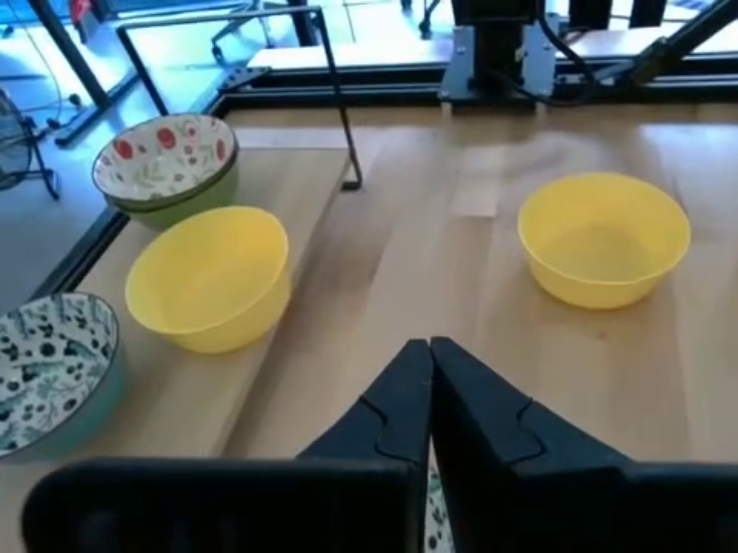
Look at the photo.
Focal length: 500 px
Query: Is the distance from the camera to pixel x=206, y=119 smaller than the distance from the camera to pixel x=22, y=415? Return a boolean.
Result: false
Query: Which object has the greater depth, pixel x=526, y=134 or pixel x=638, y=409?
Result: pixel x=526, y=134
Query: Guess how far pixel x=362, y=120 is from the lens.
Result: 23.9 inches
